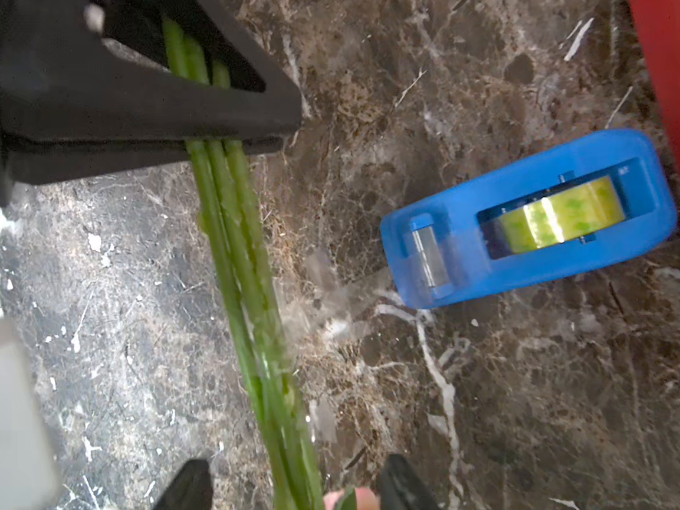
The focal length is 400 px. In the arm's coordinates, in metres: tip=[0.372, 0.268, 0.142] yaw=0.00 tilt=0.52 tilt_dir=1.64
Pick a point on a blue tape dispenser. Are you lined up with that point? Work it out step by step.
Blue tape dispenser: at (526, 220)
Going straight down, the gripper lands at: (297, 458)
Gap right in the image ≈ 0.096 m
Gap up in the image ≈ 0.069 m
Image right, in the arm's axes = (cos(yaw), sin(yaw)) = (cos(0.00), sin(0.00)) = (1.000, 0.000)
Image up, in the arm's axes = (-sin(yaw), cos(yaw)) = (0.000, 1.000)
Move = gap right · image right + gap up · image up = 0.096 · (1.000, 0.000) + 0.069 · (0.000, 1.000) = (0.096, 0.069) m
Target = tip + move = (0.372, 0.268) + (0.096, 0.069) = (0.468, 0.337) m
Length of the move = √(0.096² + 0.069²) = 0.118 m
Lined up (within 0.02 m)? 0.118 ≥ 0.02, so no
